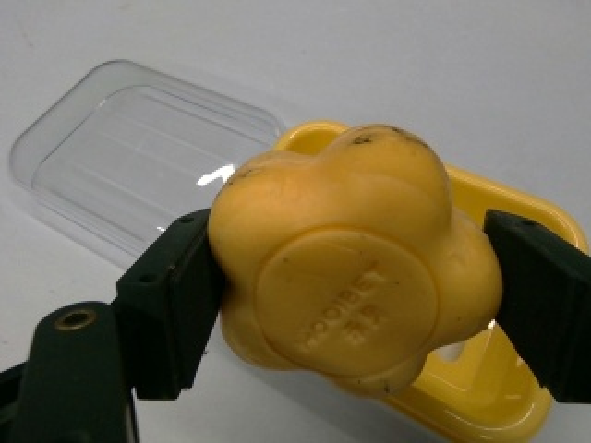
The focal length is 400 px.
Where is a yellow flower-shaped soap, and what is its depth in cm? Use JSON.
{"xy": [357, 261], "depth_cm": 7.2}
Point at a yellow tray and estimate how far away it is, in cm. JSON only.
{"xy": [477, 397], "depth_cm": 14.6}
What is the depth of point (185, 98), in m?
0.243
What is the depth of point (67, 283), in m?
0.190
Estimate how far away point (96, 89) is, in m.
0.253
